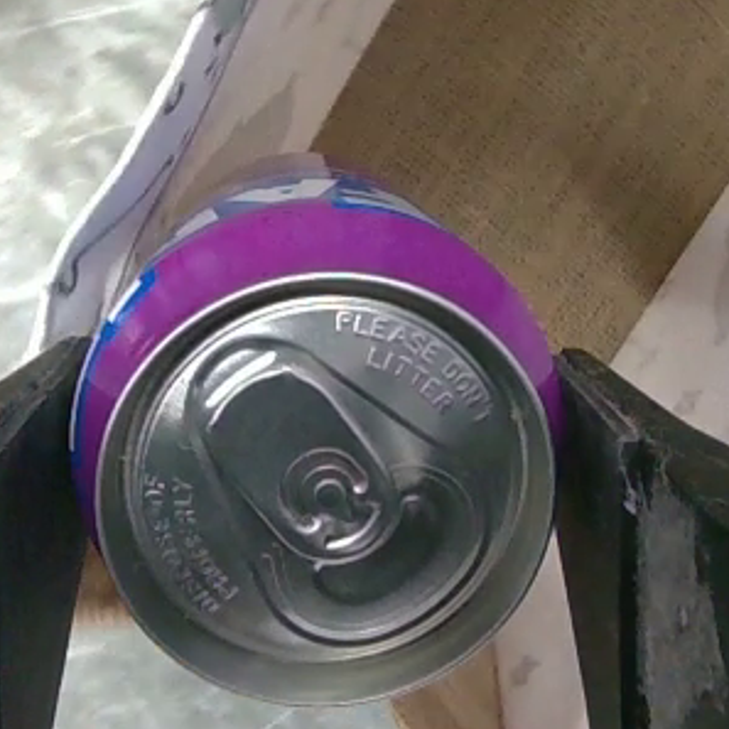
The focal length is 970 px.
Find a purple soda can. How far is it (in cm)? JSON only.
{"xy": [320, 411], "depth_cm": 11.1}
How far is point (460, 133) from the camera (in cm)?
29.0
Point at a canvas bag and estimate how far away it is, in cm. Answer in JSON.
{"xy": [565, 82], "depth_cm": 28.7}
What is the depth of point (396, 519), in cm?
11.5
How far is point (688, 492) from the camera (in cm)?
8.8
